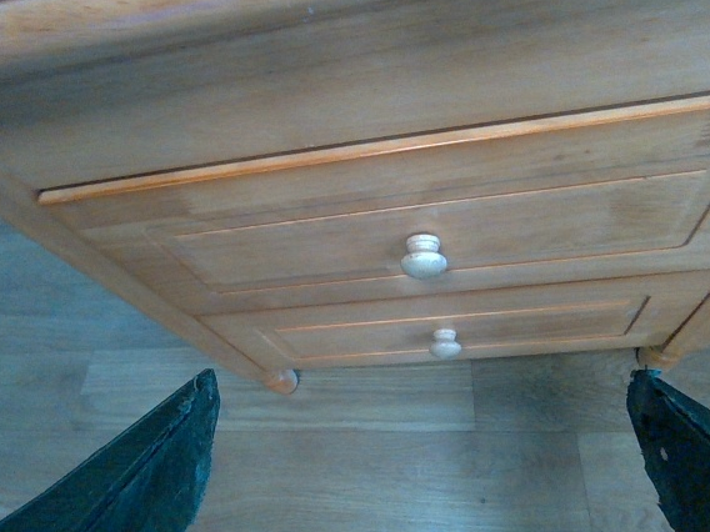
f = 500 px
How far back from the lens is the drawer at (534, 229)?
[A] 0.258 metres [B] 0.746 metres [C] 1.269 metres [D] 0.438 metres
A
How far back from the lens is pixel (376, 400)?
[A] 0.965 metres [B] 0.574 metres
B
How far back from the lens is pixel (394, 326)?
[A] 0.390 metres [B] 0.196 metres [C] 0.139 metres [D] 0.276 metres
A
How far back from the lens is pixel (544, 289)?
[A] 1.421 metres [B] 0.679 metres [C] 0.324 metres [D] 0.155 metres
C
How far back from the lens is pixel (196, 192)?
[A] 0.450 metres [B] 0.241 metres
B
How far back from the lens is pixel (105, 237)?
[A] 0.279 metres [B] 0.159 metres
A
camera to pixel (469, 159) longer than camera to pixel (28, 209)?
[A] No [B] Yes
A
